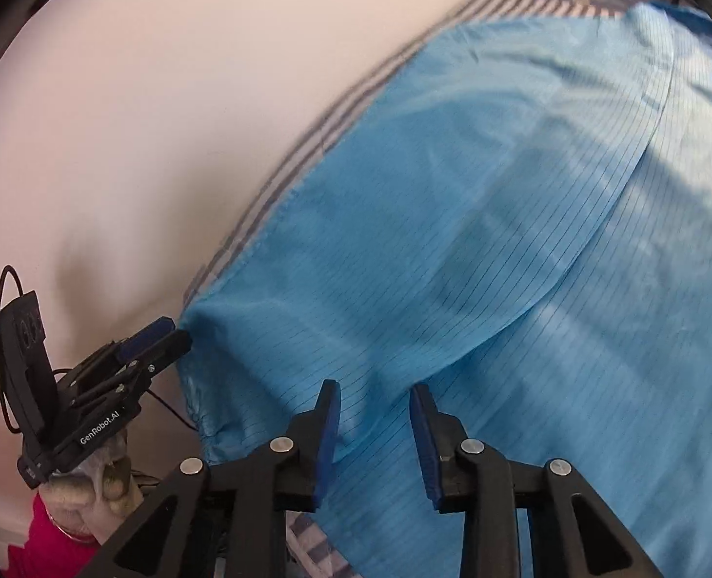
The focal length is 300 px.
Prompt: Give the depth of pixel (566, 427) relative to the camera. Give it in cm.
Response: 9.6 centimetres

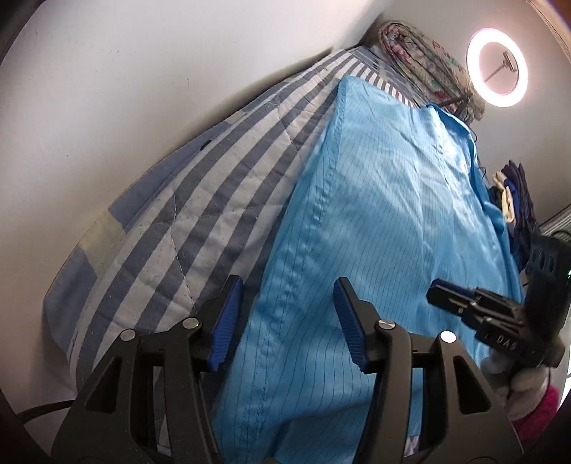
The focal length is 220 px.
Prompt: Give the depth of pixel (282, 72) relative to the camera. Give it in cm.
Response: 23.8 centimetres

